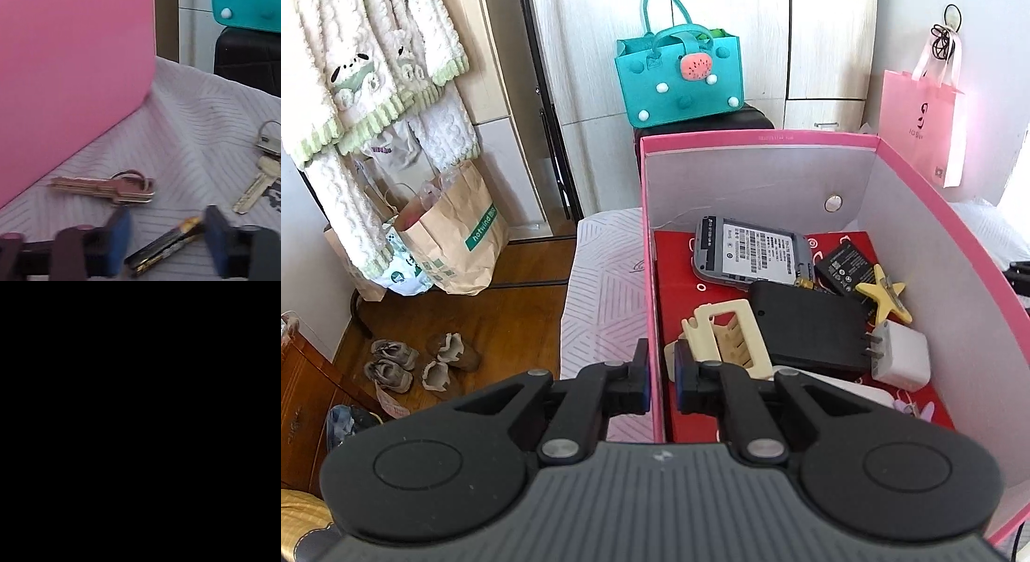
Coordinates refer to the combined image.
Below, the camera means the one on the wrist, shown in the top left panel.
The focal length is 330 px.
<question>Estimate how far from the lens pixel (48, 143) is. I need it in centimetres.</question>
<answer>Roughly 19.8 centimetres.</answer>
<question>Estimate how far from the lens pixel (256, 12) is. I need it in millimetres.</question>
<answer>Roughly 735 millimetres.</answer>
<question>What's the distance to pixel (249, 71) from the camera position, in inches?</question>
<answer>Roughly 30.5 inches.</answer>
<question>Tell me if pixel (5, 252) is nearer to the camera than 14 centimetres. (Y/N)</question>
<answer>Y.</answer>
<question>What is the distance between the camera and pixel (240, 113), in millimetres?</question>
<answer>Roughly 241 millimetres.</answer>
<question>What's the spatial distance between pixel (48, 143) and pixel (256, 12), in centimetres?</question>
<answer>Roughly 70.4 centimetres.</answer>
